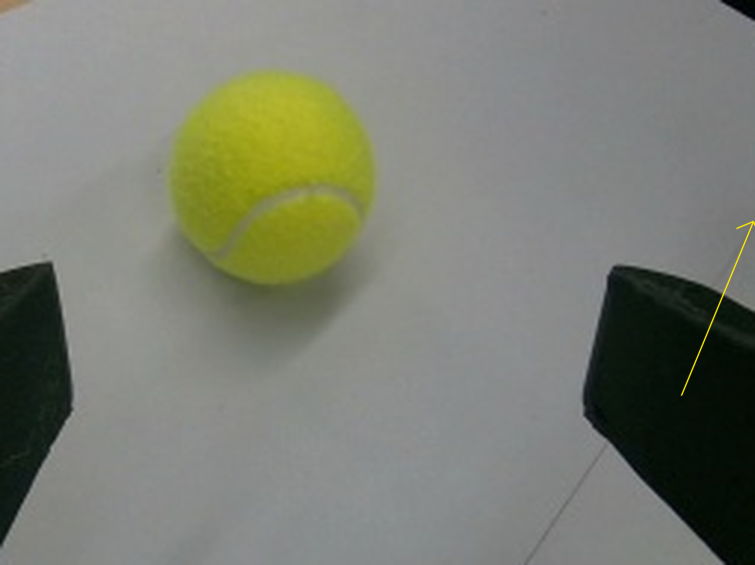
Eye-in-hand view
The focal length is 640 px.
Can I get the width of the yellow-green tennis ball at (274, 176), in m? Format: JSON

{"result_m": 0.062}

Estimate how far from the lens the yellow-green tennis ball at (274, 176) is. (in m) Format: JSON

{"result_m": 0.180}

